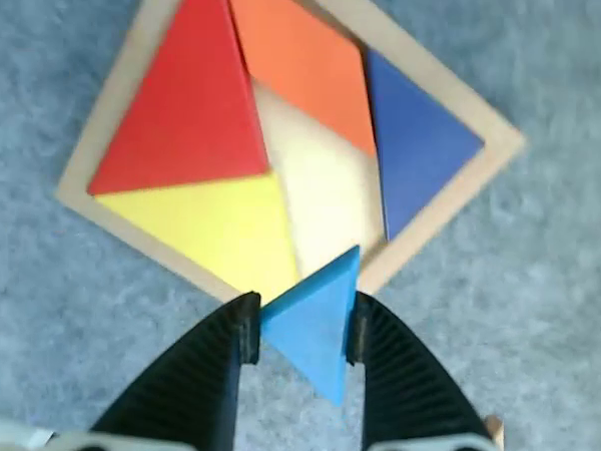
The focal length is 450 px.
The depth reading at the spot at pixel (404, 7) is 13.9 cm.
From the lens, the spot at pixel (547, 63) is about 14.2 cm away.
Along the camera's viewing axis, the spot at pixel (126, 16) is 14.9 cm out.
